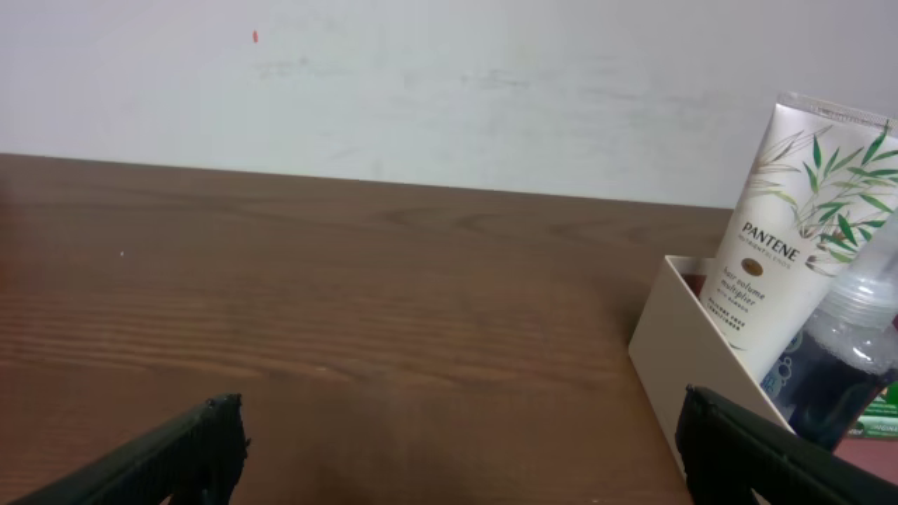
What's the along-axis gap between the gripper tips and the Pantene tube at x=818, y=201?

13.5 centimetres

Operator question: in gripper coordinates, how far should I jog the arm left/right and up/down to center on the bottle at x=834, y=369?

20.5 centimetres right / 9.0 centimetres down

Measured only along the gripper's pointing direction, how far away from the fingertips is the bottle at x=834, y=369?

12.0 centimetres

